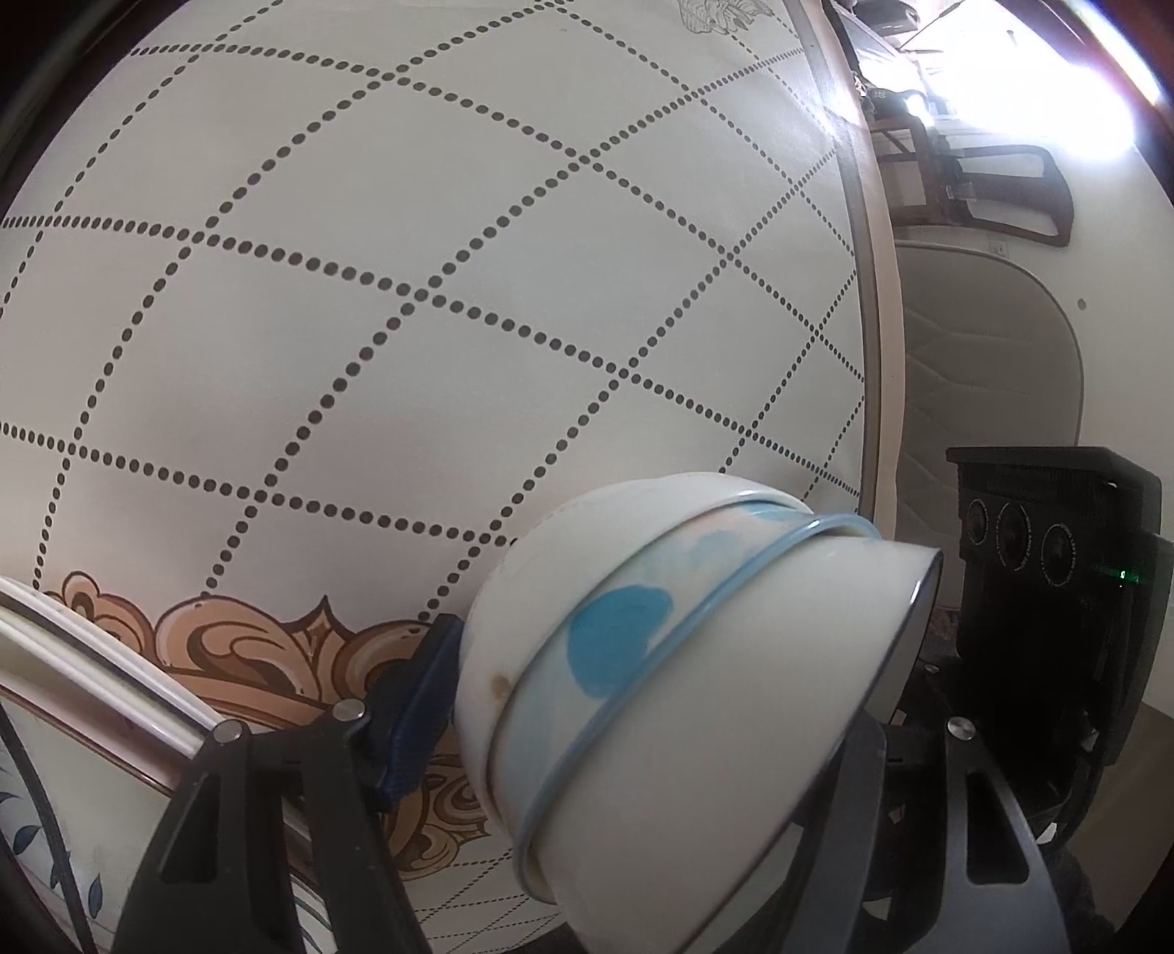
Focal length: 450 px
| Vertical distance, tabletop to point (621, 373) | 0.0 cm |
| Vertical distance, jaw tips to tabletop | 1.5 cm |
